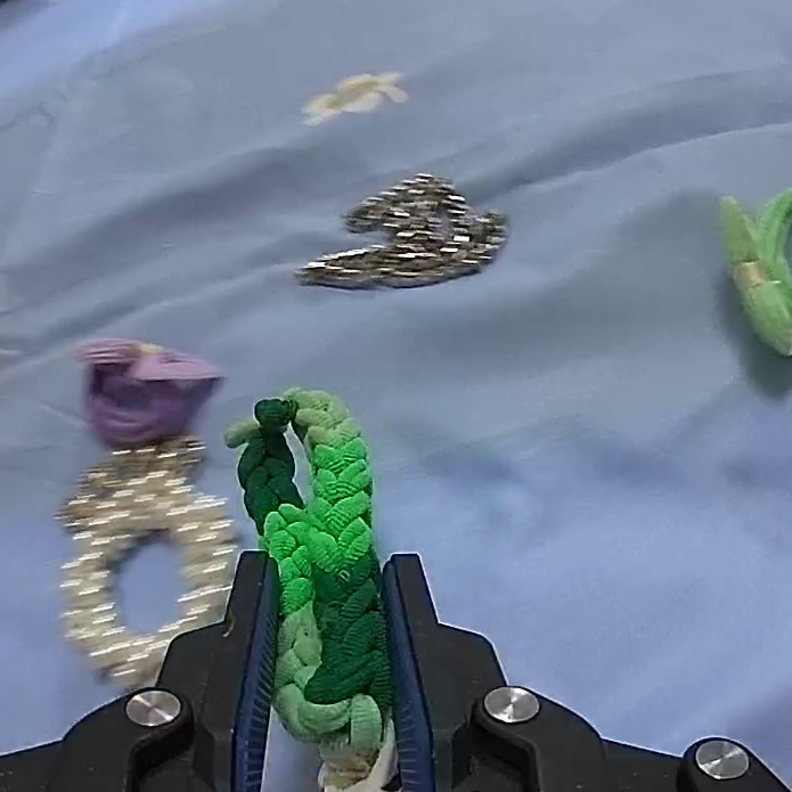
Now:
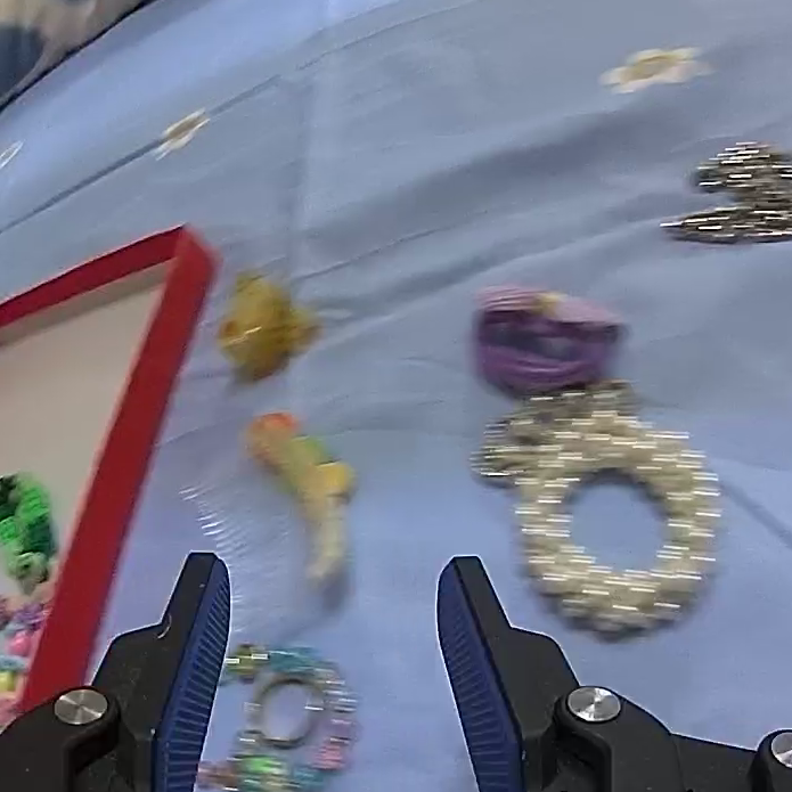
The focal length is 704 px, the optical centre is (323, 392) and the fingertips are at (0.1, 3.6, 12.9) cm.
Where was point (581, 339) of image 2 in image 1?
[170, 394]
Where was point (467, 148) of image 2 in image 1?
[150, 187]
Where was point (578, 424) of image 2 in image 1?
[135, 482]
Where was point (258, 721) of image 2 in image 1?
out of view
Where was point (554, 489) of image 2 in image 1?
[101, 546]
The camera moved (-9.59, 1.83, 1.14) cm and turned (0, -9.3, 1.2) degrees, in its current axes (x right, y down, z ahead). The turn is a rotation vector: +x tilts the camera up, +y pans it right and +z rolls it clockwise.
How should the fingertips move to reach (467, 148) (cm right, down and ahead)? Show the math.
In image 1: (150, 187)
Lens distortion: too large to triangulate
Depth ≈ 30.7 cm
Right of the camera ≈ 6.7 cm
Down from the camera ≈ -11.3 cm
From the fingertips = (right, down, depth) - fingertips = (6.7, -11.3, 30.7) - (0.1, 3.6, 12.9) = (6.6, -14.9, 17.8) cm
Between the fingers? no
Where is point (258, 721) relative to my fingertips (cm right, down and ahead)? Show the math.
In image 1: out of view, so can't triangulate
Depth ≈ 19.7 cm
Right of the camera ≈ -2.0 cm
Down from the camera ≈ 10.0 cm
From the fingertips = (right, down, depth) - fingertips = (-2.0, 10.0, 19.7) - (0.1, 3.6, 12.9) = (-2.1, 6.4, 6.8) cm
Between the fingers? no
